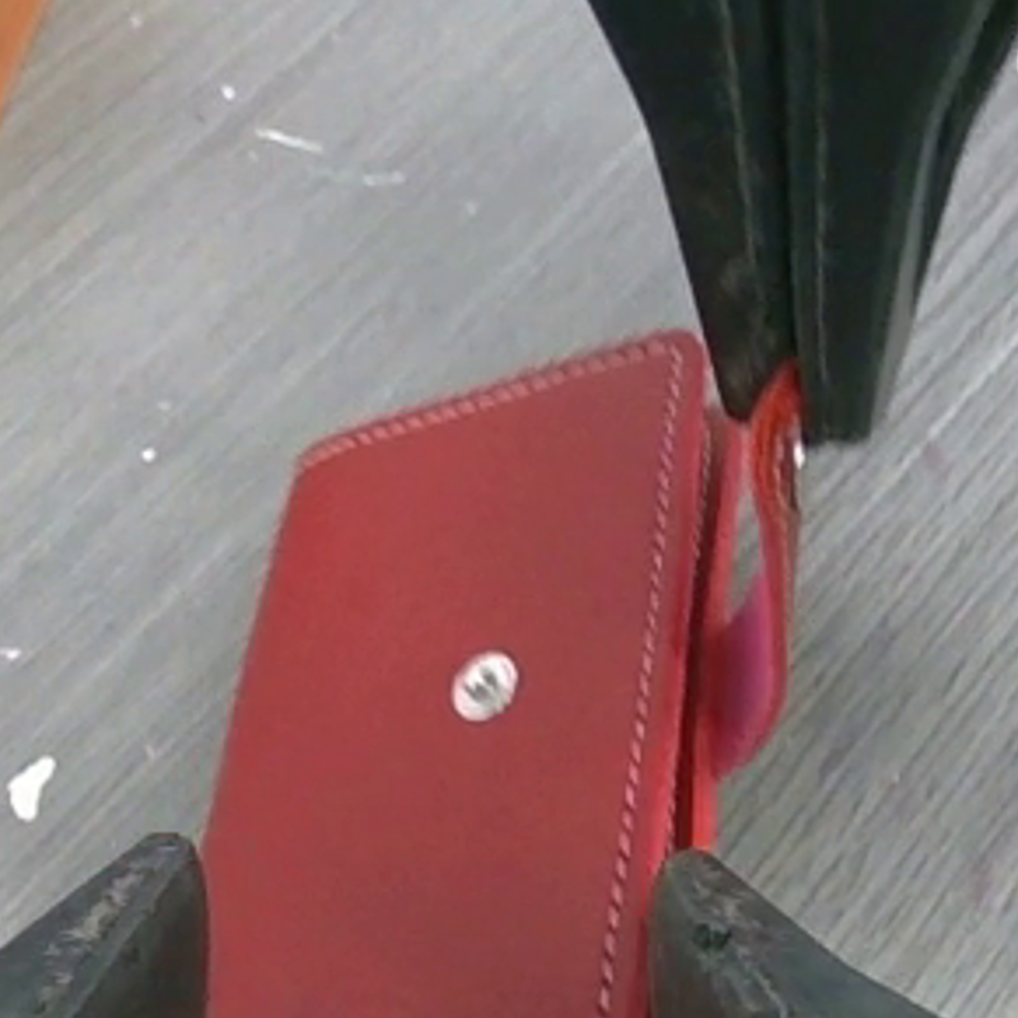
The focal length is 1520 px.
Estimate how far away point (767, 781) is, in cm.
21.1
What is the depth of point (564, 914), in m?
0.160
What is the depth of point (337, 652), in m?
0.197
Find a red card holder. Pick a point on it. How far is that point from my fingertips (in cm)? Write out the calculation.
Where the fingertips would meet: at (425, 884), depth ≈ 14.9 cm
Red card holder: at (477, 746), depth ≈ 17.7 cm
Ahead = object depth − fingertip depth = 17.7 − 14.9 = 2.8 cm
Right of the fingertips ≈ 0.6 cm
Down from the fingertips ≈ -1.3 cm
Straight-line distance = √(ahead² + right² + down²) = √(2.8² + 0.6² + (-1.3)²) = 3.1 cm
